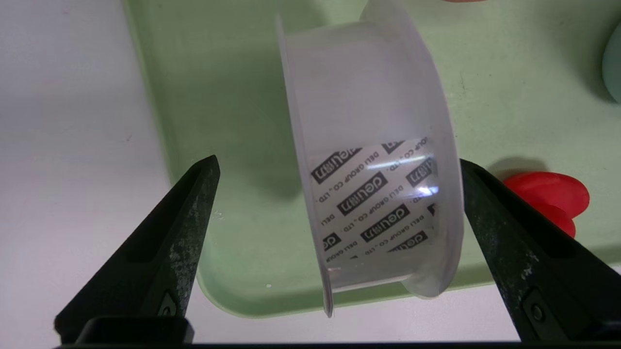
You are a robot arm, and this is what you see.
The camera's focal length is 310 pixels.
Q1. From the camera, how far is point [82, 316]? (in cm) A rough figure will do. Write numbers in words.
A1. six centimetres

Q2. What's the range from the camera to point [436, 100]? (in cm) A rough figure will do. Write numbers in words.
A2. eight centimetres

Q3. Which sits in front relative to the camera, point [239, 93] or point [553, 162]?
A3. point [239, 93]

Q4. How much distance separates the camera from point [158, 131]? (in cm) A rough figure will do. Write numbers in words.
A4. sixteen centimetres

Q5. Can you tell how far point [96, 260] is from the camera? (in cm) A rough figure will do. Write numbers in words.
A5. nineteen centimetres

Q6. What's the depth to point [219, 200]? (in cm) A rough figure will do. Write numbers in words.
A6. eighteen centimetres

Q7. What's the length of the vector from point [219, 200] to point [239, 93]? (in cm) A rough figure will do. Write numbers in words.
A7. six centimetres

